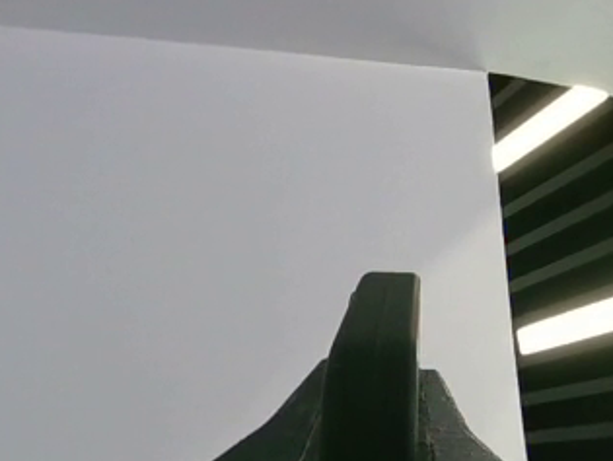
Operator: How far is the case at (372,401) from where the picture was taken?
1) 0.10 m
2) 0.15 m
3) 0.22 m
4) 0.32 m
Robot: 1) 0.10 m
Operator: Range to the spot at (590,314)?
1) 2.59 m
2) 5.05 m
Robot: 1) 2.59 m
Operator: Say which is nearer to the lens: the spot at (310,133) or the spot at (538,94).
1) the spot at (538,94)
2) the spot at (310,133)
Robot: 2) the spot at (310,133)
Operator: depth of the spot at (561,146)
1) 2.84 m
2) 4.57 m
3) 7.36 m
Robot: 1) 2.84 m
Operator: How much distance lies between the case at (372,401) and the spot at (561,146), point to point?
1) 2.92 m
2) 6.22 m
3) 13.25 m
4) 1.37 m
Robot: 1) 2.92 m
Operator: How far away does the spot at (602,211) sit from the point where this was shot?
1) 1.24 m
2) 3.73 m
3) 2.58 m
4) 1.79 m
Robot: 3) 2.58 m
